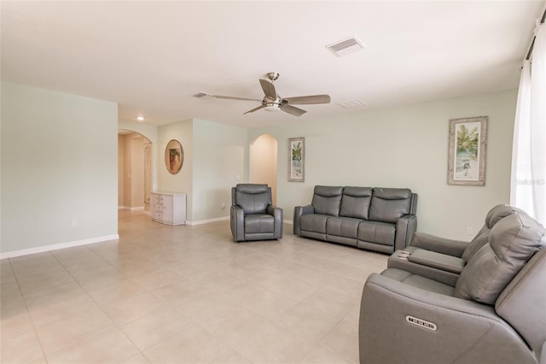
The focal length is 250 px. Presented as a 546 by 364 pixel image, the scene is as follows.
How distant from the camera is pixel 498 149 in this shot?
12.7 feet

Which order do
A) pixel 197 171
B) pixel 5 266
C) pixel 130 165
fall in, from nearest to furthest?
pixel 5 266, pixel 197 171, pixel 130 165

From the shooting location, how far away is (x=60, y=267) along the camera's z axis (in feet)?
11.0

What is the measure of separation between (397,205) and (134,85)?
4.61m

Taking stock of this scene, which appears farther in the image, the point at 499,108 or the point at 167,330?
the point at 499,108

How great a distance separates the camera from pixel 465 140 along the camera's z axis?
4113 millimetres

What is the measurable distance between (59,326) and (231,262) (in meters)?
1.92

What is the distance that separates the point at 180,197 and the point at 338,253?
157 inches

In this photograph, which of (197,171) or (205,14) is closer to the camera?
(205,14)

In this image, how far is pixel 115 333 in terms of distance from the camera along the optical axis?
1.97m

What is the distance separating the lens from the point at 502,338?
116 cm

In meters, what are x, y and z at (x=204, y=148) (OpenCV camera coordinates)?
(-1.74, -0.85, 6.34)

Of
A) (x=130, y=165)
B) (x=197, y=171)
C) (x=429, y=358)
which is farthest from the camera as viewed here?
(x=130, y=165)

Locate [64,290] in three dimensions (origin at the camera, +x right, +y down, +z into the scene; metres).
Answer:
(-2.24, 1.16, 2.70)

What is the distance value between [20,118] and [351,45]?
188 inches

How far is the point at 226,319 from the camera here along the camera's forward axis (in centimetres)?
218

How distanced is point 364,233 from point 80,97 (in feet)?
17.6

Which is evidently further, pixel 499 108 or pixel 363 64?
pixel 499 108

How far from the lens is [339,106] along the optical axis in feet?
15.6

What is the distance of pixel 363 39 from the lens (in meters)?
2.38

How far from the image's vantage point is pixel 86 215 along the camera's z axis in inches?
175

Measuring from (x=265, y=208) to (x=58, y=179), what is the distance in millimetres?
3596

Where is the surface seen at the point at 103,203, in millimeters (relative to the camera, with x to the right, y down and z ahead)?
(-3140, 403, 4648)
